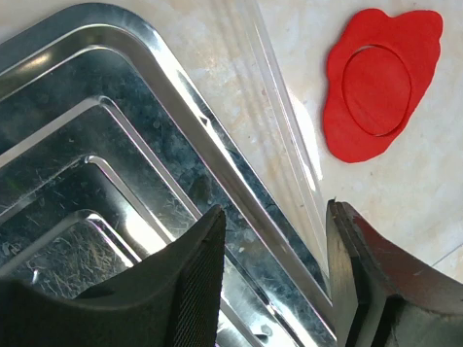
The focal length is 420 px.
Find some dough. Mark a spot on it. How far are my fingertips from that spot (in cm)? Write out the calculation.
Where the fingertips would meet: at (282, 213), depth ≈ 14.9 cm
Dough: at (418, 29), depth ≈ 33.0 cm
Ahead = object depth - fingertip depth = 33.0 - 14.9 = 18.1 cm
Right of the fingertips ≈ 10.7 cm
Down from the fingertips ≈ -12.1 cm
Distance = √(ahead² + right² + down²) = √(18.1² + 10.7² + (-12.1)²) = 24.3 cm
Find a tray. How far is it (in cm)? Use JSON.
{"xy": [10, 119], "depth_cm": 20.6}
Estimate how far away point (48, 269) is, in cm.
21.9
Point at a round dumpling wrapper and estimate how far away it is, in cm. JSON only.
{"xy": [376, 87], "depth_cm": 31.2}
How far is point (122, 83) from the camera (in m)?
0.231
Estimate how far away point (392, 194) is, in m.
0.332
